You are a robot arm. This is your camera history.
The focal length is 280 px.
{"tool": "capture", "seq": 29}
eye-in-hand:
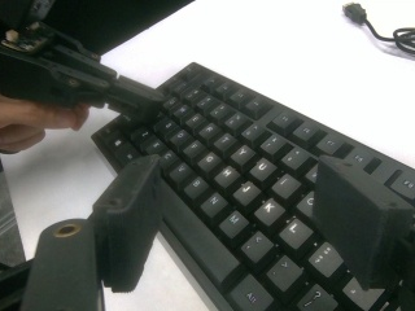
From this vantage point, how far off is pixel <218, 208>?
17.0 centimeters.
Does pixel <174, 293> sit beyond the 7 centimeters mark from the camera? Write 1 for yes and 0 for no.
1
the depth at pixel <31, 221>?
23.3 centimeters.
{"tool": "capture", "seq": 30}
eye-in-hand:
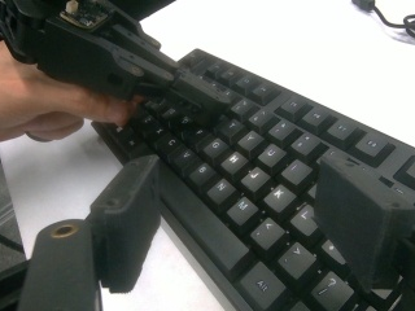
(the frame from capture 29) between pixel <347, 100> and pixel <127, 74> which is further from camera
Pixel <127, 74>.
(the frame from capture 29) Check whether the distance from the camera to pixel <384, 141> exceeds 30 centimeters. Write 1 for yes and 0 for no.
0
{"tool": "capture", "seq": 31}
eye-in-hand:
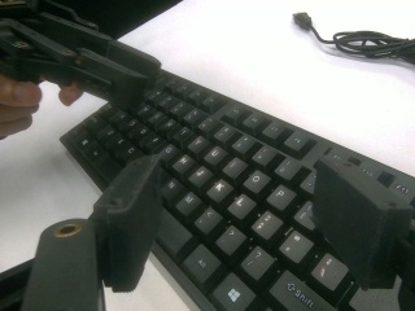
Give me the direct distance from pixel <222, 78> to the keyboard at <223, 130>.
10.9 centimeters.
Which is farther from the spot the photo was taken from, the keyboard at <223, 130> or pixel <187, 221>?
The keyboard at <223, 130>.
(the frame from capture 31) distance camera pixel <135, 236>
7.4 centimeters.
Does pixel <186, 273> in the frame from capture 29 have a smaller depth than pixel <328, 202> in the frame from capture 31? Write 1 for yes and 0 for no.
0
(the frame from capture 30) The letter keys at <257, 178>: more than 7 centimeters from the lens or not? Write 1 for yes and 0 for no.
1
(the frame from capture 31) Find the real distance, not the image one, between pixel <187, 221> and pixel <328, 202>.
10.0 centimeters.
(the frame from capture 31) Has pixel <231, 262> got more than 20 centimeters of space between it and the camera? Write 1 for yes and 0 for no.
0
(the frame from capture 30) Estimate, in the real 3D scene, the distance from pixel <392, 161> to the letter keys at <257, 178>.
7.3 centimeters.
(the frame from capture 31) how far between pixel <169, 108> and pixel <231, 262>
14.9 centimeters.
